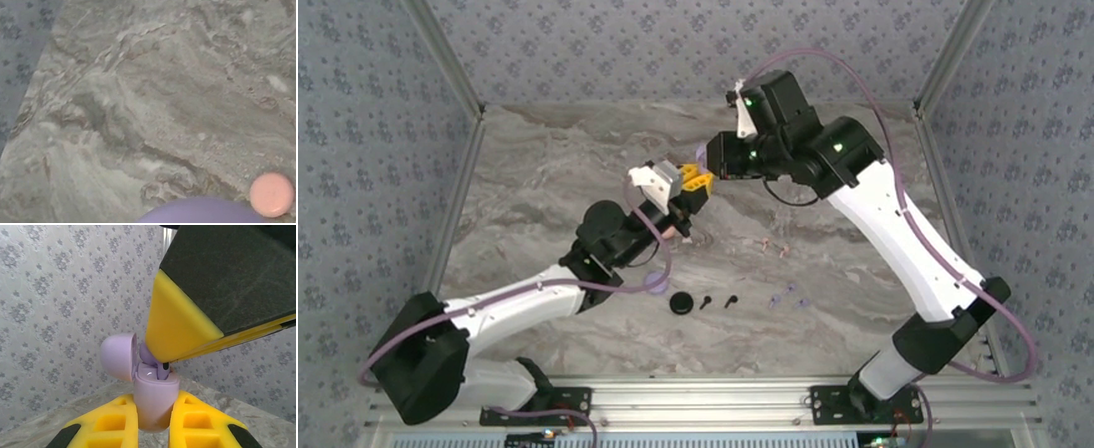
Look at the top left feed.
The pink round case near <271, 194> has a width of 48 millimetres.
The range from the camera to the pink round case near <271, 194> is 427 millimetres.
